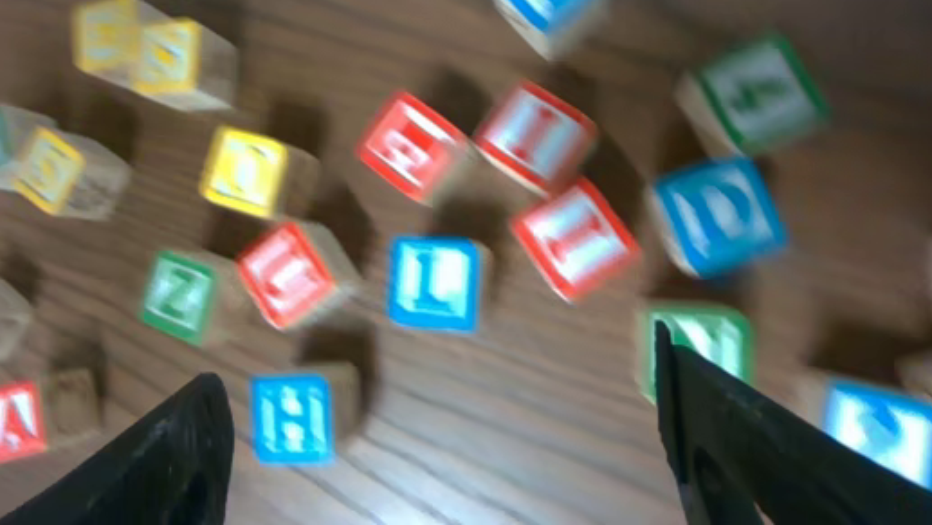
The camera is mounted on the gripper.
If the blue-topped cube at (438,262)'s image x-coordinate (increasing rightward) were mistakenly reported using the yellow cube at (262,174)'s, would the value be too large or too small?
too small
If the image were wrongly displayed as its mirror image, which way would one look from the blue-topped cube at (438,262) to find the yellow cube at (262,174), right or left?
right
